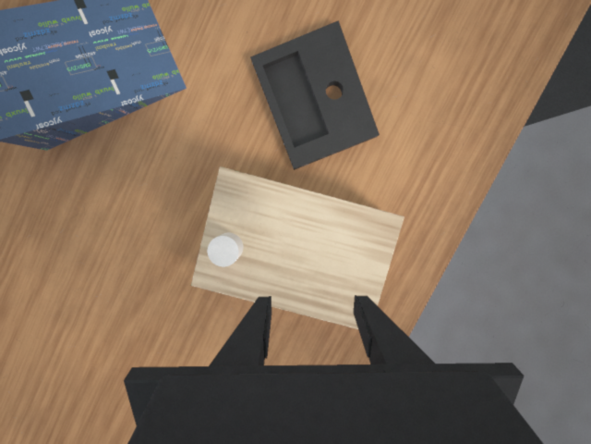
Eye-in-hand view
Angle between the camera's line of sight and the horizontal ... 85 deg
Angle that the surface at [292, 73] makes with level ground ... 0 deg
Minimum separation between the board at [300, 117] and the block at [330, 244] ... 1.6 cm
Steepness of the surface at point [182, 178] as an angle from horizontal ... 0 deg
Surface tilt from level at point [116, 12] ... 18 deg
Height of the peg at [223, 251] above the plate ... 1.7 cm
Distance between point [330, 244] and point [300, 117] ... 11.5 cm
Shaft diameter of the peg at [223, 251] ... 2.1 cm
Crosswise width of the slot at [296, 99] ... 3.2 cm
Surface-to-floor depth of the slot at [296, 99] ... 0.7 cm
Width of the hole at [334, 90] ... 1.5 cm
